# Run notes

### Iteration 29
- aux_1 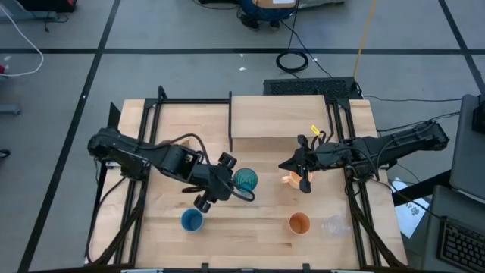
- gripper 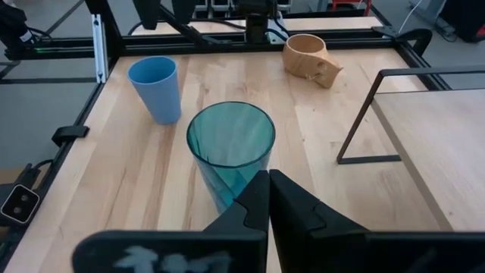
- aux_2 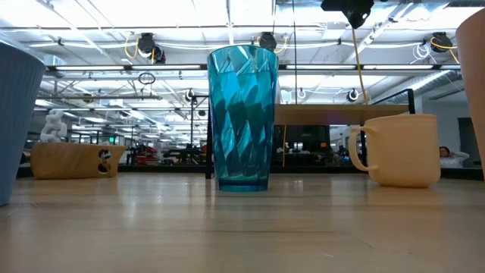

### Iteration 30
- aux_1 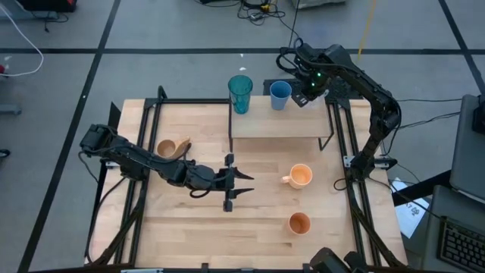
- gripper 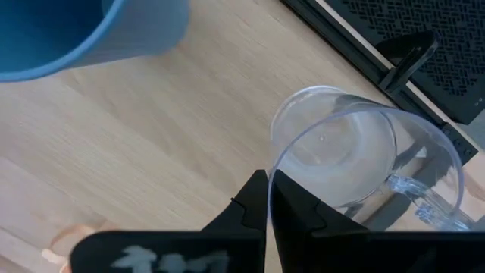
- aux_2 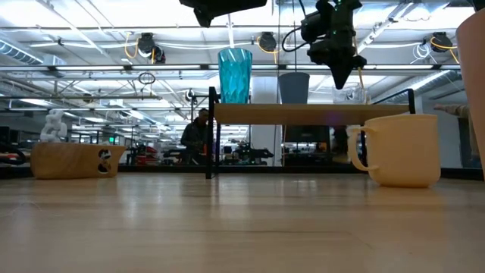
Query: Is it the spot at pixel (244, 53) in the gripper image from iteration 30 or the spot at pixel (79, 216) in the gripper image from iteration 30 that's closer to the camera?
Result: The spot at pixel (244, 53) in the gripper image from iteration 30.
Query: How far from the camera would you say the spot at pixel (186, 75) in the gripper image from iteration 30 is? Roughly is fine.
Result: About 6 in.
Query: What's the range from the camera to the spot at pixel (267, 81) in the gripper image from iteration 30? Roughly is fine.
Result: About 6 in.
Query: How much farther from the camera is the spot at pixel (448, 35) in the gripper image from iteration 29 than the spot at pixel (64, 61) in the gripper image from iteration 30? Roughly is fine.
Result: 90 in.
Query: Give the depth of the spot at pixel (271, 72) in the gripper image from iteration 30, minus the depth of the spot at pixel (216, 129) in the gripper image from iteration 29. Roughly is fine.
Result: -5 in.
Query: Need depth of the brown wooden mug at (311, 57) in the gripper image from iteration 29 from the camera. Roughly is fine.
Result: About 20 in.
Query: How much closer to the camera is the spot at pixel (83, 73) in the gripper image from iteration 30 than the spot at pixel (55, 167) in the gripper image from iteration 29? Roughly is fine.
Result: 10 in.
